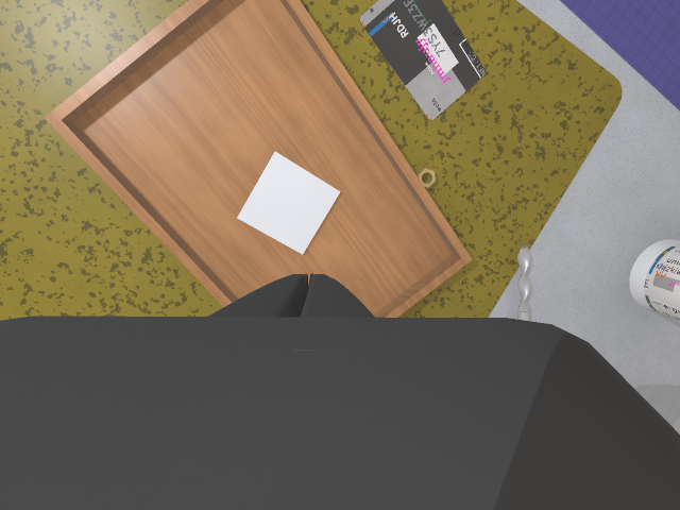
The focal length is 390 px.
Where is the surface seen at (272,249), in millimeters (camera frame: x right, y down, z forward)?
(-50, -4, 294)

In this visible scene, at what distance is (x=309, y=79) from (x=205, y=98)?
0.233 ft

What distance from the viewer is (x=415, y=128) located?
0.291 metres

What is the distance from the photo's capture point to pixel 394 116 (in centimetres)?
28.7

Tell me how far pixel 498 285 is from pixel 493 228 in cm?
5.0

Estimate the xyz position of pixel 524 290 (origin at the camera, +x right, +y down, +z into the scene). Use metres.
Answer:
(0.154, 0.030, 0.331)

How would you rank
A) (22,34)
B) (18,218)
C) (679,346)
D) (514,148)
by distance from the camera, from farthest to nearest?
1. (679,346)
2. (514,148)
3. (18,218)
4. (22,34)

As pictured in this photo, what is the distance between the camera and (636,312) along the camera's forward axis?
36.4 centimetres

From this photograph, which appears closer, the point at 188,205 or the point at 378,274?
the point at 188,205

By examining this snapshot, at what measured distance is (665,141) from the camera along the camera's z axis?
0.327m

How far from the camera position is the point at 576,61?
29.8cm

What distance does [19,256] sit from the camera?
0.271 metres

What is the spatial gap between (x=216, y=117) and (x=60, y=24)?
0.341 feet

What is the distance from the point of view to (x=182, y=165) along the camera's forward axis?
27.0 centimetres

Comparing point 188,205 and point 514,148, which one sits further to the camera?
point 514,148

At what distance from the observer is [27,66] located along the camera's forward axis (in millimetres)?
246

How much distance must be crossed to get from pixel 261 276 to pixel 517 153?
0.722ft
